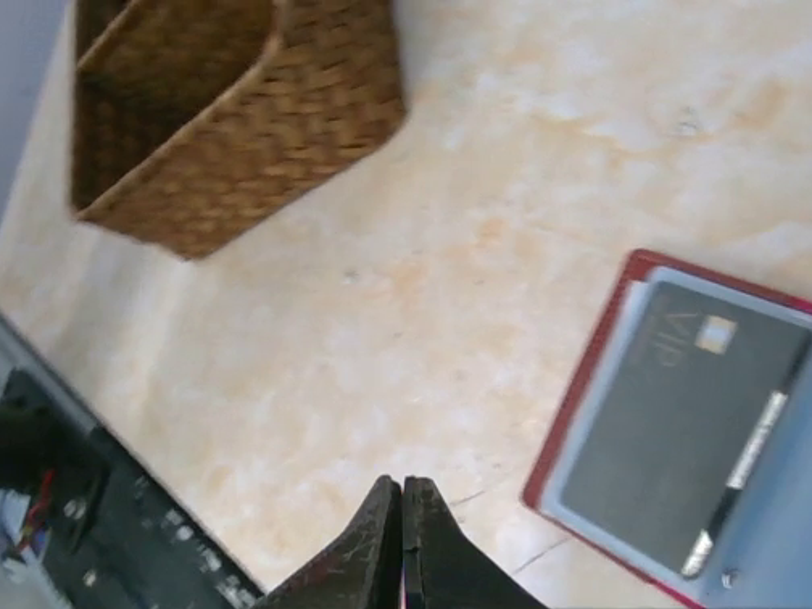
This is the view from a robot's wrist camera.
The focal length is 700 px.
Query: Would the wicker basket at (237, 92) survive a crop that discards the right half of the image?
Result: yes
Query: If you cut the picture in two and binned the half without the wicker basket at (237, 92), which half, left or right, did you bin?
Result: right
